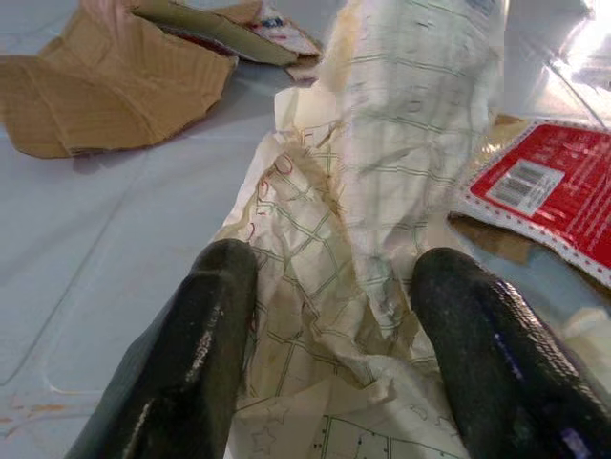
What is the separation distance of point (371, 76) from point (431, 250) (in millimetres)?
48

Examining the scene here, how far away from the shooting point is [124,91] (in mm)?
173

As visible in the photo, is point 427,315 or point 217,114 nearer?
point 427,315

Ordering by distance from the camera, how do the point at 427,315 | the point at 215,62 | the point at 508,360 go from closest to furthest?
1. the point at 508,360
2. the point at 427,315
3. the point at 215,62

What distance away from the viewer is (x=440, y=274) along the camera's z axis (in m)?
0.087

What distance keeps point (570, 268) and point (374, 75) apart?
3.56 inches

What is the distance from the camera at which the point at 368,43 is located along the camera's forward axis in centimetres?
10.3

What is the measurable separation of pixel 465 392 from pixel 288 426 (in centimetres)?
3.5

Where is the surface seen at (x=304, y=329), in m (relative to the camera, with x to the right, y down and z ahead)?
(-0.001, 0.024, 0.092)

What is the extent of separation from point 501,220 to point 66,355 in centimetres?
13.8

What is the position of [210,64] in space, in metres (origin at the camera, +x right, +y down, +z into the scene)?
(-0.043, -0.073, 0.173)

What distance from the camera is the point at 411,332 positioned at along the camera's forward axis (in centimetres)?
9.4

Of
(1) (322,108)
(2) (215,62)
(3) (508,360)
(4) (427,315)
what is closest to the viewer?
(3) (508,360)

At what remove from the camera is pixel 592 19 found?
0.330 m

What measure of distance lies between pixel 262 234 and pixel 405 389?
0.051 meters

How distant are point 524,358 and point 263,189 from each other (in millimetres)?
77

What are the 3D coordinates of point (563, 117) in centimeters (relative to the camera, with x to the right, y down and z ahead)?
(13.8, -6.0, 20.9)

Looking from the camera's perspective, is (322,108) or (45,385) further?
(322,108)

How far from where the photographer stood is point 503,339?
0.214 feet

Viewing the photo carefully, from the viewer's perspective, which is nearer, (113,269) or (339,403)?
(339,403)

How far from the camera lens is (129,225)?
13.5cm

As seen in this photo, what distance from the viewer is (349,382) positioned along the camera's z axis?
0.087 meters

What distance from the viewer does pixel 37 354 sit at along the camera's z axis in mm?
102
